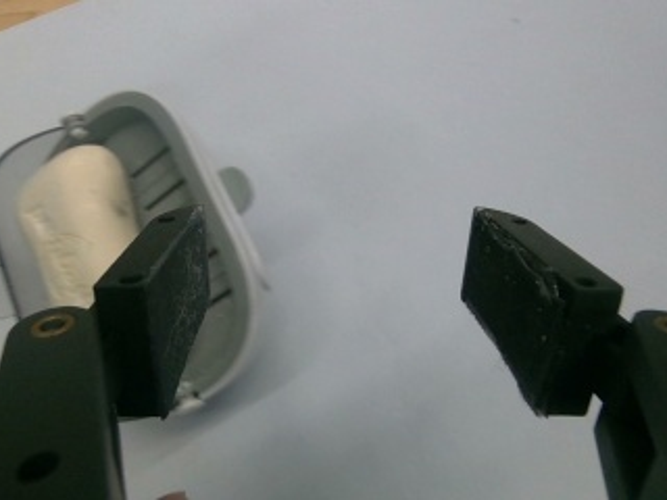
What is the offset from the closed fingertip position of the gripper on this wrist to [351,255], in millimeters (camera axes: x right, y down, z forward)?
(10, 7, 115)

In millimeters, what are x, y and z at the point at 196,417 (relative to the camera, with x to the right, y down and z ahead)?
(-60, 74, 196)

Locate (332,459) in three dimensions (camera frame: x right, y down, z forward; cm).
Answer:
(-0.1, 9.1, 19.6)

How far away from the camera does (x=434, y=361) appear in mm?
212

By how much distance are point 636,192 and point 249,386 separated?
0.729 ft

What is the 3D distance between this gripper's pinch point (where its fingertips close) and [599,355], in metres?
0.059

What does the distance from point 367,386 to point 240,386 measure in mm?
57

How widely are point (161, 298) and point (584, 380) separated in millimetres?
77

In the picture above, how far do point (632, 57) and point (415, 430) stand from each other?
0.245 m

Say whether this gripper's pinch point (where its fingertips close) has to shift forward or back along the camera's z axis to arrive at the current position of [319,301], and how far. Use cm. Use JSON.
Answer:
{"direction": "forward", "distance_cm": 10.7}

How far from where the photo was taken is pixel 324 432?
19.9 cm

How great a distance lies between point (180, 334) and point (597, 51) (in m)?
0.291

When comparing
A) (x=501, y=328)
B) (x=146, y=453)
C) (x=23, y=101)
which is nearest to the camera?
(x=501, y=328)

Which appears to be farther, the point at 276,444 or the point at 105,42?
the point at 105,42

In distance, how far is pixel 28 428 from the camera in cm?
5.3

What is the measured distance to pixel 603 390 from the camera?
0.256ft

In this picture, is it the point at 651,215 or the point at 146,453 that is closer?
the point at 146,453

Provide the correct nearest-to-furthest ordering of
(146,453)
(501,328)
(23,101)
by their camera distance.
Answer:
(501,328) < (146,453) < (23,101)

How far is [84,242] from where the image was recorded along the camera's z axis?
167 mm

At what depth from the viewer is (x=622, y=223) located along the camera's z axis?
0.240 metres

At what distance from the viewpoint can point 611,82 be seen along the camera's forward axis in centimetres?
26.4

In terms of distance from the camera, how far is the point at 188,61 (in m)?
0.246

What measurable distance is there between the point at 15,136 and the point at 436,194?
220 mm

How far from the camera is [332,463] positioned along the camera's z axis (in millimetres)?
195

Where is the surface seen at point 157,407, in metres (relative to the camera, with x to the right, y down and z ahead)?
(-0.032, 0.028, 0.079)

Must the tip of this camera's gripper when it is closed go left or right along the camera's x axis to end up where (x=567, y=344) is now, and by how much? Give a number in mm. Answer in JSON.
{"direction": "right", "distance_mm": 41}

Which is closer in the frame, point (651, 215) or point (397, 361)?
point (397, 361)
